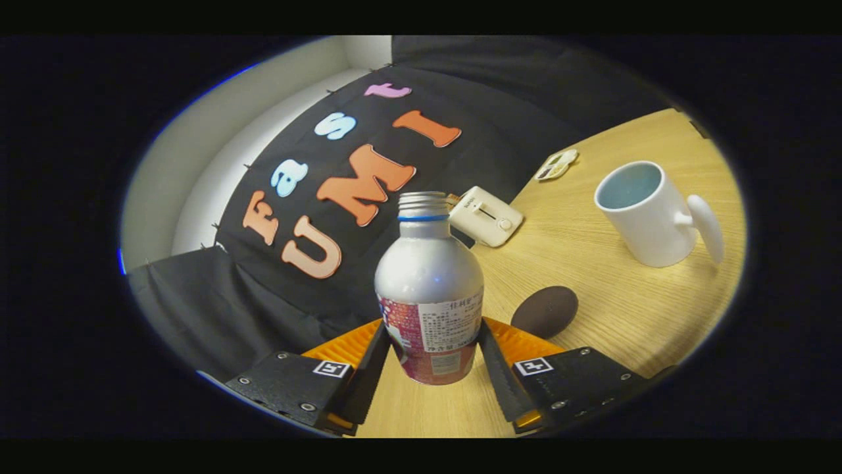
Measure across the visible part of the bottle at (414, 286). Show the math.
Actual span ≈ 5.9 cm
Edge pixels: (375, 284), (482, 291)
Apparent span = sqrt((482 - 375)^2 + (291 - 284)^2) = 107 px
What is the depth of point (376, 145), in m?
0.84
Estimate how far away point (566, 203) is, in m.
0.35
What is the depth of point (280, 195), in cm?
91.0
